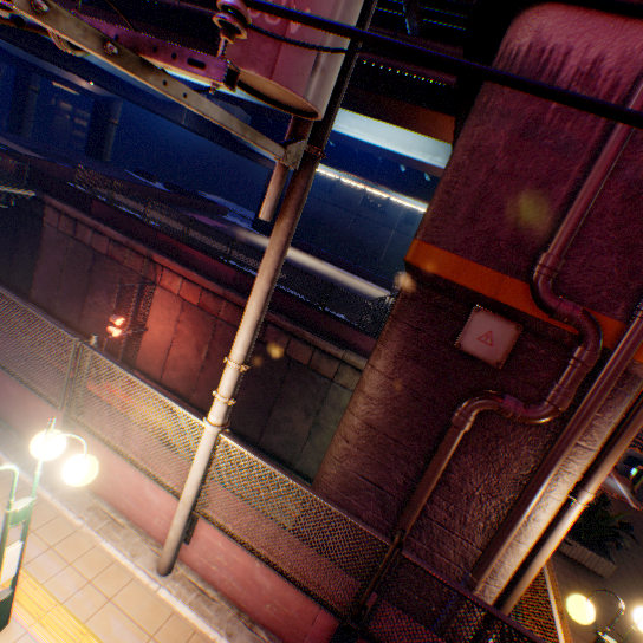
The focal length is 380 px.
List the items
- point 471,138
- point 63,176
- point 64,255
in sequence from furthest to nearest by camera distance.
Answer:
1. point 63,176
2. point 64,255
3. point 471,138

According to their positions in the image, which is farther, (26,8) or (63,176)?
(63,176)

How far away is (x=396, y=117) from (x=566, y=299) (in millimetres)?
7586

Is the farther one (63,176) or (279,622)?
(63,176)

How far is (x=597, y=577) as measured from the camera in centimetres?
785

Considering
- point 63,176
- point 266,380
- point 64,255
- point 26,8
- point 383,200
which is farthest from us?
point 383,200

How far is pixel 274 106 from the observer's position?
10.1 ft

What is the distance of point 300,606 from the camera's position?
14.9 ft

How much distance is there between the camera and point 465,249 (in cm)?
468

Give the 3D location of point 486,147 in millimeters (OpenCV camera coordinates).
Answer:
(1973, -2083, 4459)

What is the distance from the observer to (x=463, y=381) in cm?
494

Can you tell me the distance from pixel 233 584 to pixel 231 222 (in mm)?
37238

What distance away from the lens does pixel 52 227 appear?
20683 millimetres

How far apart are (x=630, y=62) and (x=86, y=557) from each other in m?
8.43

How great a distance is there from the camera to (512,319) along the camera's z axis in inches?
182

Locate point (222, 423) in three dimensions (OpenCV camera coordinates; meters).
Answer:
(-1.11, 1.16, 4.32)

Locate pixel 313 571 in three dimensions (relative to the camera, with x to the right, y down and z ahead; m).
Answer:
(-0.08, 2.76, 4.18)

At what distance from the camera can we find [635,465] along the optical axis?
1371cm

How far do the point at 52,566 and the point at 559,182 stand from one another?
7.44 m

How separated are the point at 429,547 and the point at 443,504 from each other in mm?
740

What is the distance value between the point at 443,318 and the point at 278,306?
469 inches

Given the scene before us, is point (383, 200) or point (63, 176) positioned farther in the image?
point (383, 200)

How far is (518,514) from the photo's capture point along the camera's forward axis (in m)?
4.57
